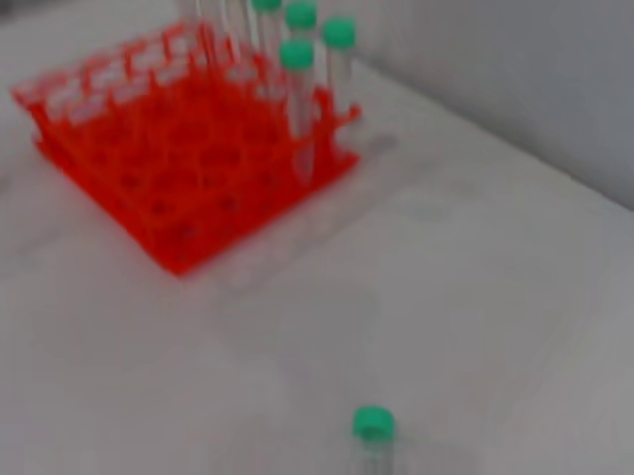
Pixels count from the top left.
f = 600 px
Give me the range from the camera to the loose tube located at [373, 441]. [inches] 12.7 in.
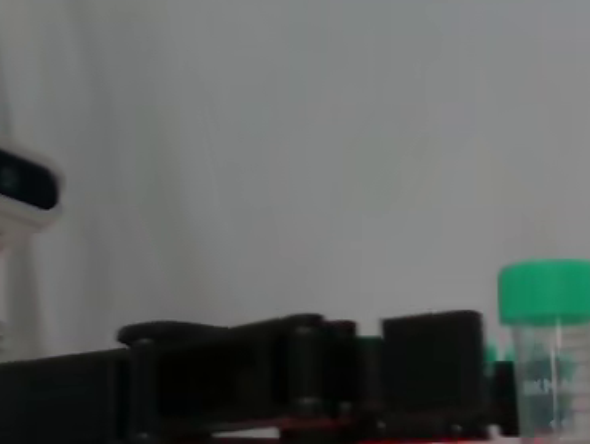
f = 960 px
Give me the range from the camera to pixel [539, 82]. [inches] 26.2 in.
